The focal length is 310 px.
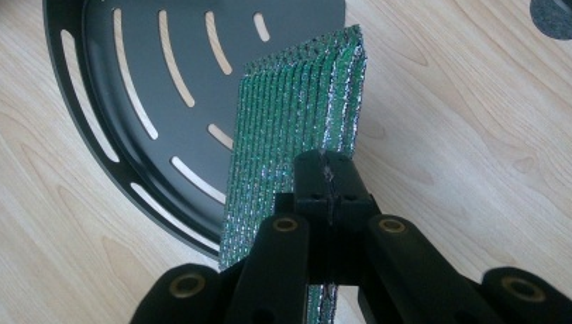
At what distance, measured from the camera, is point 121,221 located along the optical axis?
25.3 centimetres

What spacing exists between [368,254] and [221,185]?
0.618 ft

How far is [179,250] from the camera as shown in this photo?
0.25 metres

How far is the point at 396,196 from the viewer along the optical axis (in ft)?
0.77

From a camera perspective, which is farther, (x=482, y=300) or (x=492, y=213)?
(x=492, y=213)

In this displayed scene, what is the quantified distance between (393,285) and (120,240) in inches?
9.96

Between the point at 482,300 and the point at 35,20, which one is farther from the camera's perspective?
the point at 35,20

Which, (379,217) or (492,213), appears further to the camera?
(492,213)

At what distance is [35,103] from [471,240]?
373 mm

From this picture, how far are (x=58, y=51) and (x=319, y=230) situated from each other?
0.834ft

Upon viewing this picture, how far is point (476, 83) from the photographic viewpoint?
0.763 ft

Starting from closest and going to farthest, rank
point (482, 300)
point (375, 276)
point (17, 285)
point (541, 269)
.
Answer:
point (482, 300) → point (375, 276) → point (541, 269) → point (17, 285)

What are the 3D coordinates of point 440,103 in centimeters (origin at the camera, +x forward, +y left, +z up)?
(23.4, -11.9, 4.5)

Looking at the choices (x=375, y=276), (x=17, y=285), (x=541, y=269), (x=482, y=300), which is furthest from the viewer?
(x=17, y=285)

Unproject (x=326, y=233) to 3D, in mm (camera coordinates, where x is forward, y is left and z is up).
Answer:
(80, -10, -19)

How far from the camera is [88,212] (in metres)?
0.26

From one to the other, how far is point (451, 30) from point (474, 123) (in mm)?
75

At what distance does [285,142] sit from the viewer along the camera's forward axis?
0.15m

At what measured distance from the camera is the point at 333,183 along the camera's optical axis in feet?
0.28

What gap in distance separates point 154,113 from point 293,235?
0.22m

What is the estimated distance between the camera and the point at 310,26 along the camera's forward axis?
0.24 meters

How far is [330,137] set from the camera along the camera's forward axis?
0.385 ft

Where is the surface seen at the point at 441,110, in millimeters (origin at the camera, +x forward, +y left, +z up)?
(234, -120, 40)
